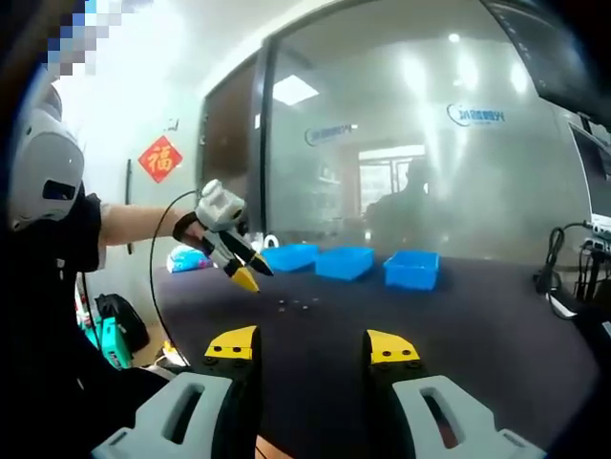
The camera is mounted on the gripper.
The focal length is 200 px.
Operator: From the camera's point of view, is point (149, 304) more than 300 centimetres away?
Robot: No
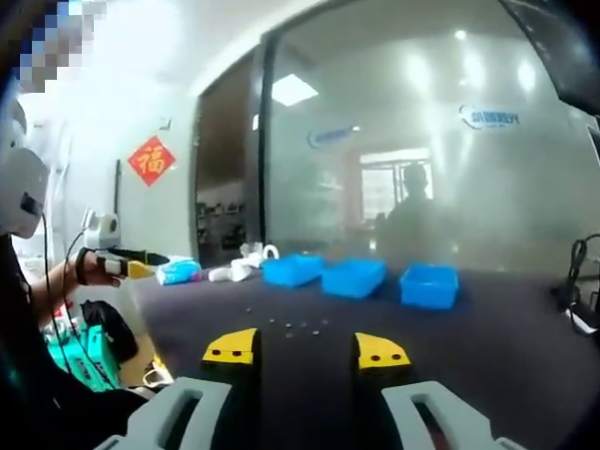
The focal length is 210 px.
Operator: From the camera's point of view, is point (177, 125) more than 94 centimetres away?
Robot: Yes
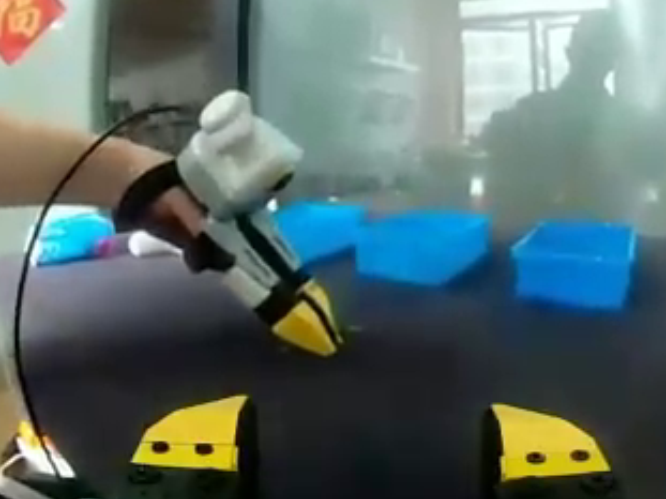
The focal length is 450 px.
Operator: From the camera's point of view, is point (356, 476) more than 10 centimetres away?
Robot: Yes
